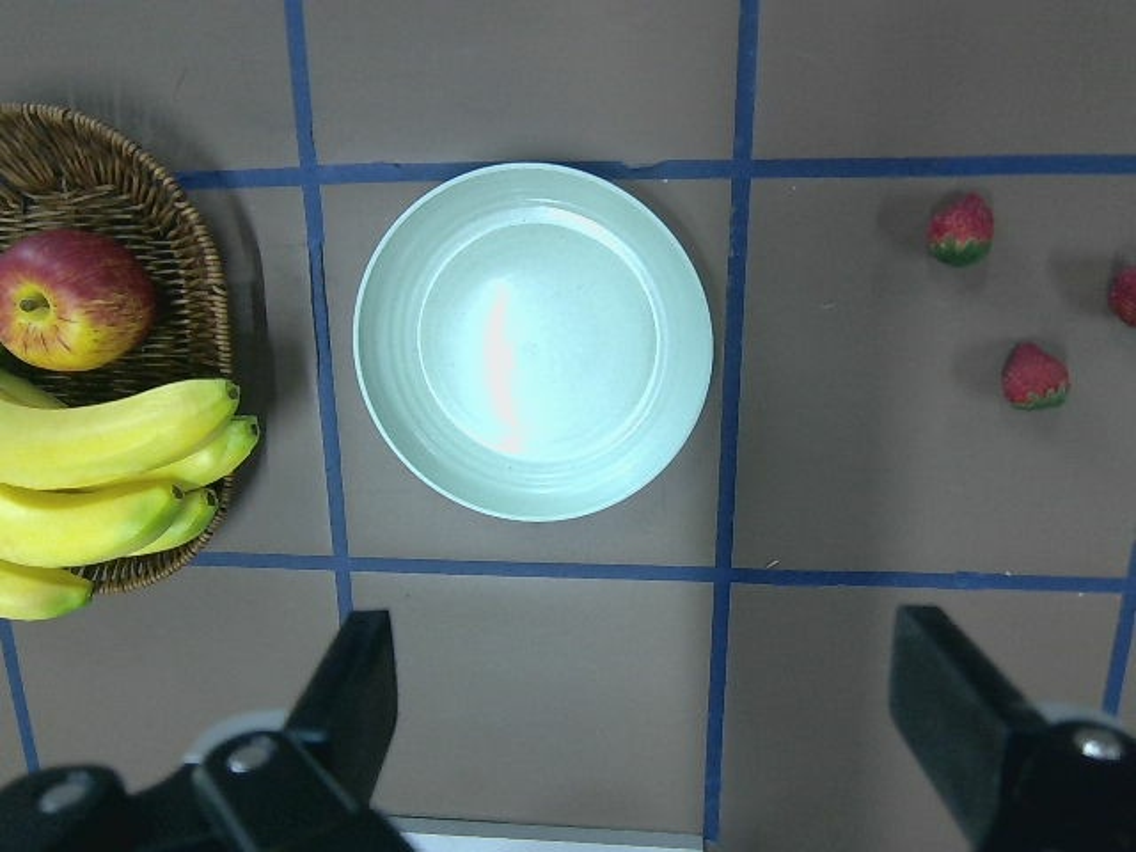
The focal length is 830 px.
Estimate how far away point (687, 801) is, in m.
0.551
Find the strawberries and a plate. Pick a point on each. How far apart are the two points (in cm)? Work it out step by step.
Strawberries: at (1033, 373), depth ≈ 43.7 cm
Plate: at (535, 339), depth ≈ 47.2 cm
Gap in the image plane ≈ 26.6 cm
Depth gap = 47.2 - 43.7 = 3.5 cm
Total distance = sqrt(gap in the image plane^2 + depth gap^2) = sqrt(26.6^2 + 3.5^2) = 26.8 cm
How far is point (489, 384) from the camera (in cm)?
48.1
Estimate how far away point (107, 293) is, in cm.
43.3
